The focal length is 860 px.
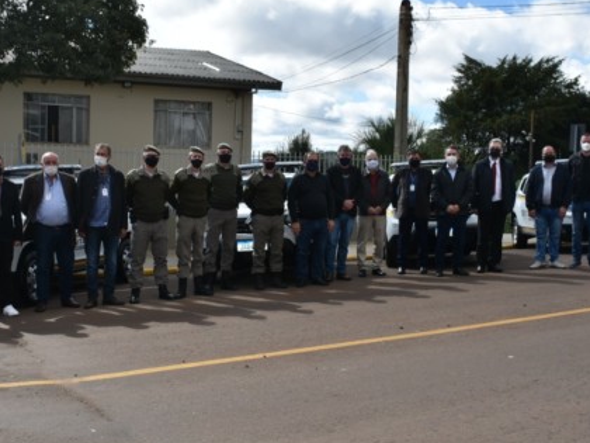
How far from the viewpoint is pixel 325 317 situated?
944 centimetres

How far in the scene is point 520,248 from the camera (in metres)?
17.9

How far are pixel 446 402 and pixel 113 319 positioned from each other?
464cm

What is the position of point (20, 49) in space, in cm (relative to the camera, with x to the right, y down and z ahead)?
(-585, -365, 1825)

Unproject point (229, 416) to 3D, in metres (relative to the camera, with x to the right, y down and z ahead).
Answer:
(-0.43, 1.29, 5.68)

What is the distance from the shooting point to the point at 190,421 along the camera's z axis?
559 centimetres

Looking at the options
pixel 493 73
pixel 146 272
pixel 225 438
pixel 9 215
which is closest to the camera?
pixel 225 438

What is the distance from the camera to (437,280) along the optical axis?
12326 millimetres

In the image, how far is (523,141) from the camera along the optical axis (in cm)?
4879

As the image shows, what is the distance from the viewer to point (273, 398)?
20.1 feet

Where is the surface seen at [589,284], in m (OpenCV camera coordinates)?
(3.88, 0.84, 11.54)

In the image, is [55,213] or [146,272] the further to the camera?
[146,272]

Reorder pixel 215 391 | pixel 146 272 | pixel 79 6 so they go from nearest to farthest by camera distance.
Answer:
pixel 215 391 < pixel 146 272 < pixel 79 6

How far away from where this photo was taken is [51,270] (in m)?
10.8

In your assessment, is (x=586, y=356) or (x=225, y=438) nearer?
(x=225, y=438)

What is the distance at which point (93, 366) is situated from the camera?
23.6 ft

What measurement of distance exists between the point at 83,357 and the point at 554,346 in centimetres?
418

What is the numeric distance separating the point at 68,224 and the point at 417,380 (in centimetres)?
540

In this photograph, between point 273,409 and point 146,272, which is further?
point 146,272

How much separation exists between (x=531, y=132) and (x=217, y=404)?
42786mm

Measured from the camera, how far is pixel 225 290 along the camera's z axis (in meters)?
11.6

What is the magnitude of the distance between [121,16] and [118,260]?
10.5 metres

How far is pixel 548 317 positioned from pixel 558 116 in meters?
41.4
